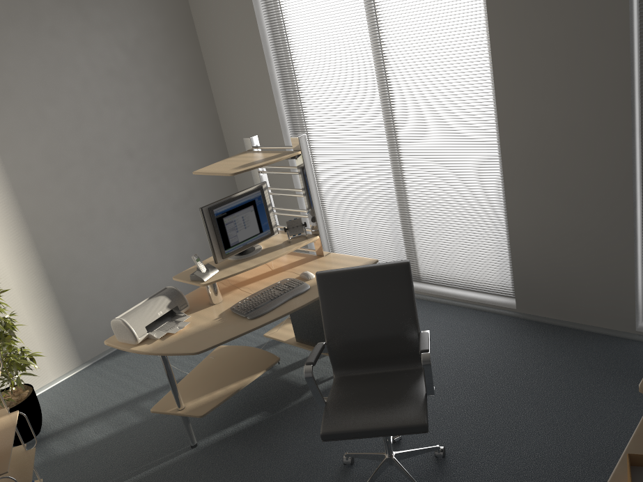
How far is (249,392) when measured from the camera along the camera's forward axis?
4177 millimetres

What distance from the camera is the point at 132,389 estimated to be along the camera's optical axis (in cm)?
454

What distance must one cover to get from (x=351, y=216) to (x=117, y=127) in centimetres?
204

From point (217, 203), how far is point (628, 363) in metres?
2.66

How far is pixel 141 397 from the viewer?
14.5 ft

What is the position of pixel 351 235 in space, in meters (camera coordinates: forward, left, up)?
(5.30, -0.26, 0.05)

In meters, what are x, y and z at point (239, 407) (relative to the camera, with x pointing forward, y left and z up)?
(4.04, 0.54, -1.09)

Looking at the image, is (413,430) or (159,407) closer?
(413,430)

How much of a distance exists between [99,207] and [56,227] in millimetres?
382

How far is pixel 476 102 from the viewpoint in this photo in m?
4.02

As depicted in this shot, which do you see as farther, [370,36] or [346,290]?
[370,36]

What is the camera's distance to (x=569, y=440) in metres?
3.15

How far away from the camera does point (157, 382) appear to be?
456 cm

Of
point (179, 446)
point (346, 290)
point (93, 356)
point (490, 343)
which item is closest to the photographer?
point (346, 290)

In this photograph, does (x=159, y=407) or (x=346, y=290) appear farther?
(x=159, y=407)

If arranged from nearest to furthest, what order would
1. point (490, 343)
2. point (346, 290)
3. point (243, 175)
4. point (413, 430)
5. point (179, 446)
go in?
point (413, 430), point (346, 290), point (179, 446), point (490, 343), point (243, 175)

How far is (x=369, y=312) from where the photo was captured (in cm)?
311

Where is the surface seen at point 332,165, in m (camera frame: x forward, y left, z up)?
(5.13, -0.09, 0.63)

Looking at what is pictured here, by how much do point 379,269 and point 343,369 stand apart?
573mm

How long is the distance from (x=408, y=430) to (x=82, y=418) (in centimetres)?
262

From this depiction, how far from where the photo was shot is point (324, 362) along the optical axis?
4.33 metres

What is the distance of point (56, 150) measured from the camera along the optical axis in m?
4.70

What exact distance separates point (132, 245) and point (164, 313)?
1748 millimetres
